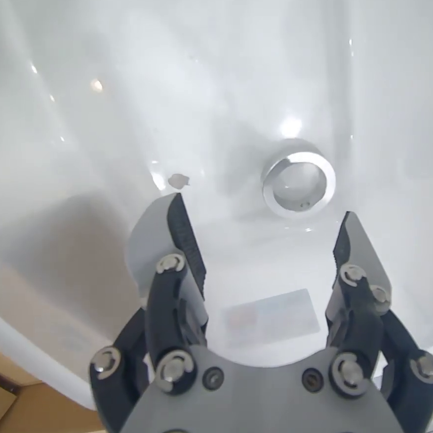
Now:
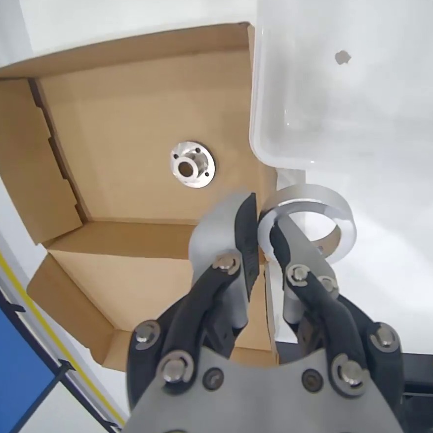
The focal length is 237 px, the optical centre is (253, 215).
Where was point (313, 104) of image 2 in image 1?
hidden
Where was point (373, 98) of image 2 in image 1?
[242, 206]
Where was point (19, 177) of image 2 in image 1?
out of view
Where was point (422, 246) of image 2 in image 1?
hidden
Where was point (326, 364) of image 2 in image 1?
on the gripper
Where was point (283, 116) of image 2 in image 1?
hidden
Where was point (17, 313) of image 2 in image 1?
hidden
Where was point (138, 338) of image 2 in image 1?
on the gripper
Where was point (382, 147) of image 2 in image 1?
[279, 245]
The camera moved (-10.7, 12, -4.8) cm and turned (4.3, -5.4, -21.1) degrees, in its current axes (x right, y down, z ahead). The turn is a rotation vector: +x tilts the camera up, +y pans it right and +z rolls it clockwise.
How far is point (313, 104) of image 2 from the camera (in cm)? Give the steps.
Match in image 1: hidden, so can't triangulate
Estimated depth ~ 23.4 cm
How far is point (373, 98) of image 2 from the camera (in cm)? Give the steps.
Match in image 1: (242, 206)
Lens distortion: small
With the camera's turn undone = (242, 206) rotated by (-4.3, 5.4, 21.1) degrees = (265, 224)
Disparity in y = 224 - 98 = 126 px
Pixels from centre = 224 - 215 = 9 px
Depth = (focal length * move down - pixels from centre * move ahead) / disparity = (237 * 12 - 9 * (-4.8)) / 126 = (2844 - (-43.2)) / 126 = 2887.2 / 126 = 22.9 cm
